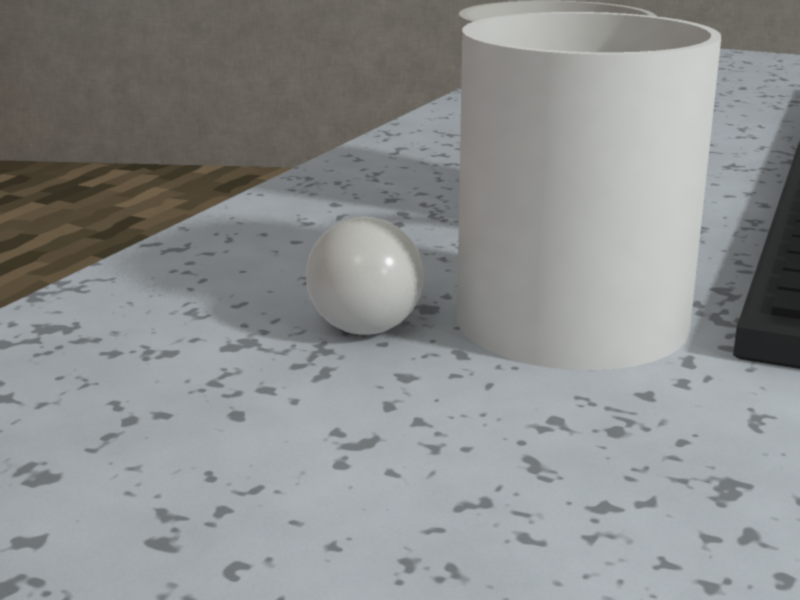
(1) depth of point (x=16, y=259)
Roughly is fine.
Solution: roughly 107 inches
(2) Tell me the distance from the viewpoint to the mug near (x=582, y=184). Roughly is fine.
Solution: roughly 13 inches
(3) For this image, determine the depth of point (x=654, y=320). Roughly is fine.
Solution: roughly 14 inches
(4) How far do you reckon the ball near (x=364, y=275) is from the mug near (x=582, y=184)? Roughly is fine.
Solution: roughly 3 inches
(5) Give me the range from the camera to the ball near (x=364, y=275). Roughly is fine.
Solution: roughly 14 inches
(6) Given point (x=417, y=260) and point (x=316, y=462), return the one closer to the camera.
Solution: point (x=316, y=462)
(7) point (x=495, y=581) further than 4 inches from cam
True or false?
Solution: true
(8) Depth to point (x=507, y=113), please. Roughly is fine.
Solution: roughly 13 inches
